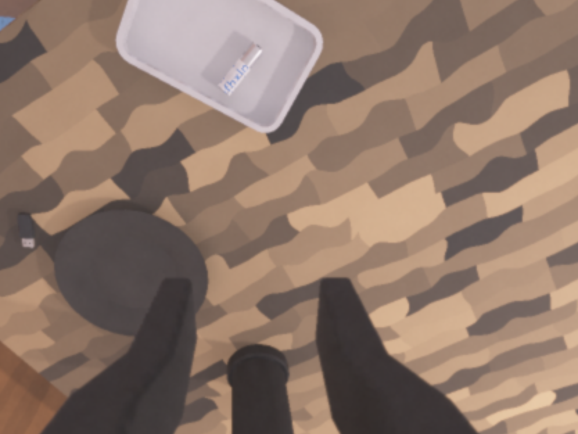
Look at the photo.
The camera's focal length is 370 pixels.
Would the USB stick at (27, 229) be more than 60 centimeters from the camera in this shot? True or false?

false

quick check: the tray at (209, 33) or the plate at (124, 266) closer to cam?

the tray

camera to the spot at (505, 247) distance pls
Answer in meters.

0.499 meters

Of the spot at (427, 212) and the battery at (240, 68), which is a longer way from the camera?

the spot at (427, 212)

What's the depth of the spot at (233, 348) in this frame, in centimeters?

51.2 centimeters

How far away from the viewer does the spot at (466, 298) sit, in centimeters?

52.7 centimeters

